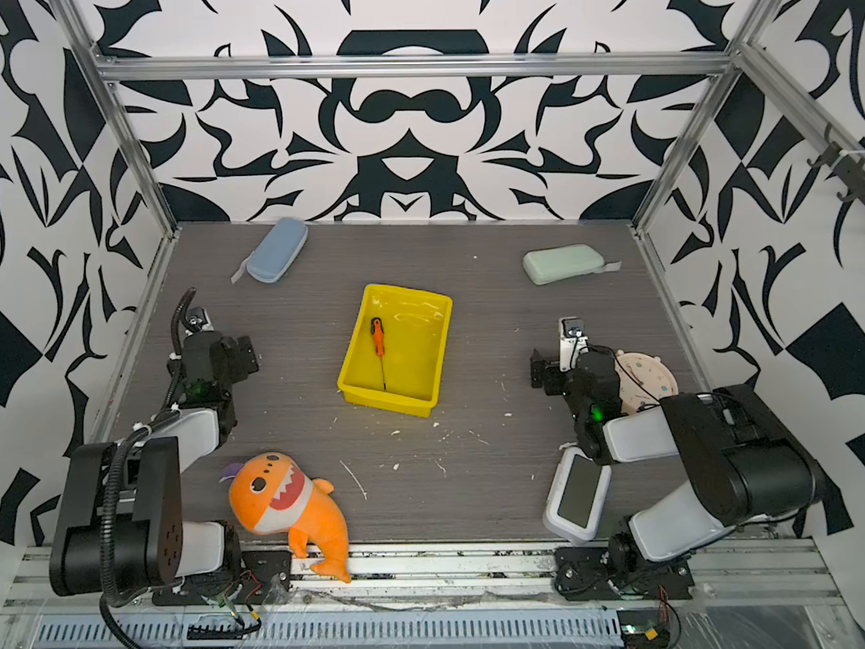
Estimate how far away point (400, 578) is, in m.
0.765
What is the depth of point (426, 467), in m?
0.863
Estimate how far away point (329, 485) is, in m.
0.838
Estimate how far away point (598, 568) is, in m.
0.754
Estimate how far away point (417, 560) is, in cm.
77.6
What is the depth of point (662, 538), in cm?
60.8
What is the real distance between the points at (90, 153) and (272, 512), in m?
0.749
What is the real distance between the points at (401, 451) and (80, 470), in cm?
54.4
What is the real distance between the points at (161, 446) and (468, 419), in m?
0.596
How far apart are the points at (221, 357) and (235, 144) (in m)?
0.565
